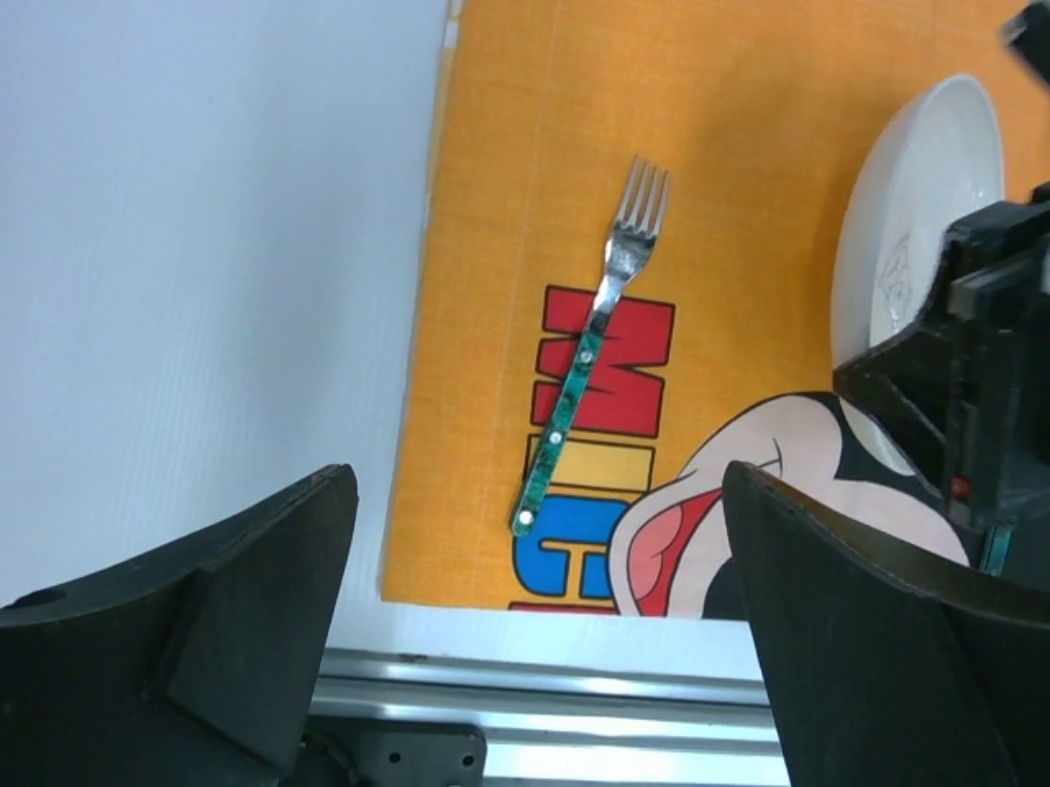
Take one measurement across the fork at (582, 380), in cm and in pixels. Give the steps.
True size ~ 21.0 cm
Edges: (531, 530), (656, 168)
Apparent size = sqrt((656 - 531)**2 + (530 - 168)**2) = 383 px
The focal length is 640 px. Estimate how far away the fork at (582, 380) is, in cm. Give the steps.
Depth = focal length * true size / apparent size = 640 * 21.0 / 383 = 35.1 cm
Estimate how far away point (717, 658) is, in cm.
39.0
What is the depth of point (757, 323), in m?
0.370
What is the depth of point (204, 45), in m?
0.295
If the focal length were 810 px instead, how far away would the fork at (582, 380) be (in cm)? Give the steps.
Depth = focal length * true size / apparent size = 810 * 21.0 / 383 = 44.4 cm
